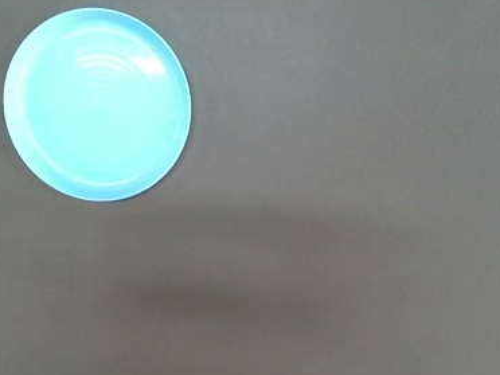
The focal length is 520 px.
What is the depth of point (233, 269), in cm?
57.0
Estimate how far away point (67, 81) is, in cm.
51.9
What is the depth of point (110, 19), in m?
0.500
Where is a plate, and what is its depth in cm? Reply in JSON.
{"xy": [96, 94], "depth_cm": 52.2}
